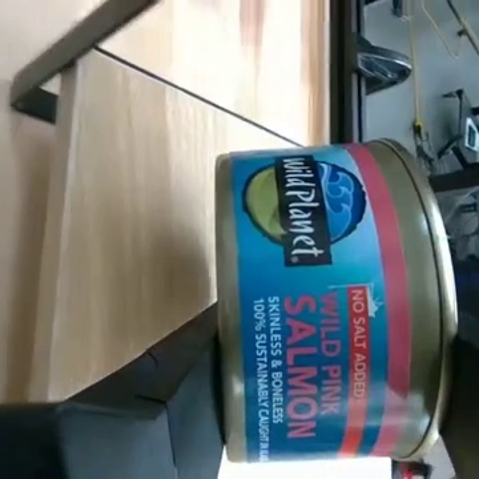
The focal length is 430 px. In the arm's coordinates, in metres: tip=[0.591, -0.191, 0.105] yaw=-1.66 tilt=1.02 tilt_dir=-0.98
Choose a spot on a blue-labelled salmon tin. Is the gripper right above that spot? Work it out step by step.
Blue-labelled salmon tin: at (331, 300)
Going straight down, the gripper lands at: (179, 318)
Error right in the image: about -0.026 m, ignoring height (the point only appears right of the landing spot because of the viewpoint)
Error up in the image: about 0.001 m
Image right, in the arm's axes = (cos(yaw), sin(yaw)) = (cos(-1.66), sin(-1.66)) = (-0.089, -0.996)
Image up, in the arm's axes = (-sin(yaw), cos(yaw)) = (0.996, -0.089)
Move = error right * image right + error up * image up = -0.026 * (-0.089, -0.996) + 0.001 * (0.996, -0.089) = (0.003, 0.026) m
New position = tip + move = (0.591, -0.191) + (0.003, 0.026) = (0.594, -0.165) m
Distance to move = sqrt(0.003^2 + 0.026^2) = 0.026 m
Lined up (within 0.02 m)? 0.026 >= 0.02, so no
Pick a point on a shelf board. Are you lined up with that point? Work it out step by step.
Shelf board: at (190, 173)
Going straight down, the gripper lands at: (179, 318)
Error right in the image: about 0.000 m
Error up in the image: about 0.051 m
Image right, in the arm's axes = (cos(yaw), sin(yaw)) = (cos(-1.66), sin(-1.66)) = (-0.089, -0.996)
Image up, in the arm's axes = (-sin(yaw), cos(yaw)) = (0.996, -0.089)
Move = error right * image right + error up * image up = 0.000 * (-0.089, -0.996) + 0.051 * (0.996, -0.089) = (0.051, -0.005) m
New position = tip + move = (0.591, -0.191) + (0.051, -0.005) = (0.642, -0.196) m
Distance to move = sqrt(0.051^2 + (-0.005)^2) = 0.051 m
Lined up (within 0.02 m)? 0.051 >= 0.02, so no
